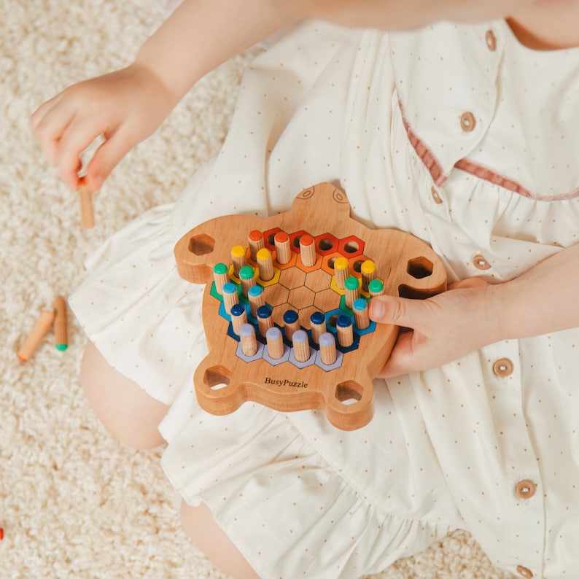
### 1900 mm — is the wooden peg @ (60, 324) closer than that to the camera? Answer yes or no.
yes

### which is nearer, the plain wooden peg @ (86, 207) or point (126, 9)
the plain wooden peg @ (86, 207)

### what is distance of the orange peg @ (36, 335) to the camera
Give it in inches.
33.9 in

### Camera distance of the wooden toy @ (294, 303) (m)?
0.675 m

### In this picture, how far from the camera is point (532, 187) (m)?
0.667 m

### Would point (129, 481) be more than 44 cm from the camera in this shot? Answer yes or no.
yes

